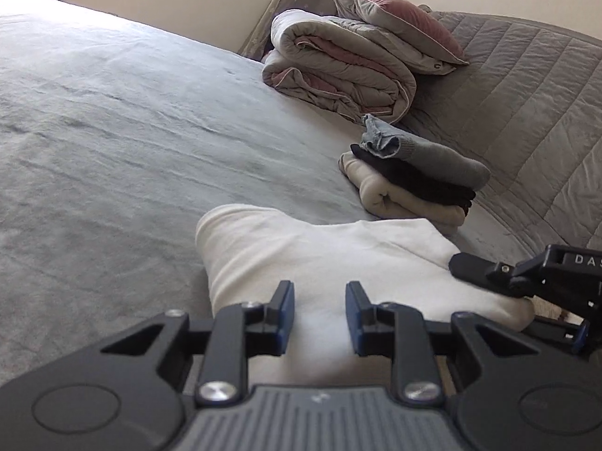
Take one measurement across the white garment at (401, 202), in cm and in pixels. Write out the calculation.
True size ≈ 20.9 cm
Endpoints: (345, 174), (455, 230)
Size in pixels = √((455 − 345)² + (230 − 174)²) = 123 px
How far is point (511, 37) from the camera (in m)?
0.998
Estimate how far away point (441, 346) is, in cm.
8.9
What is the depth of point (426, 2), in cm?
160.7
